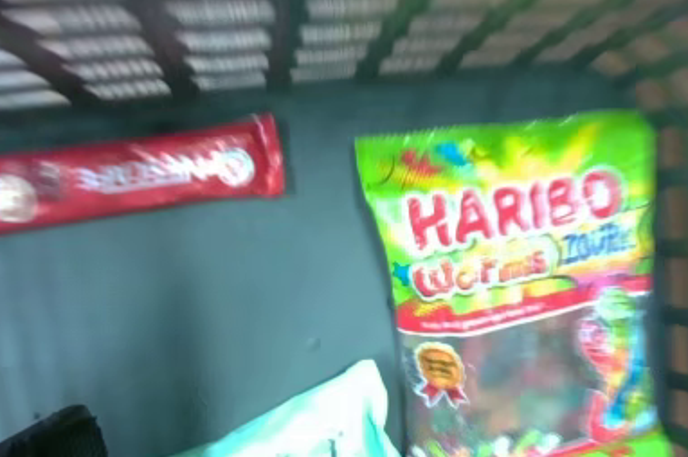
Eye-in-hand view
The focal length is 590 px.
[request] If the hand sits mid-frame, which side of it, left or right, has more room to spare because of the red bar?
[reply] right
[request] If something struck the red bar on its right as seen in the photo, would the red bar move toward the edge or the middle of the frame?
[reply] the edge
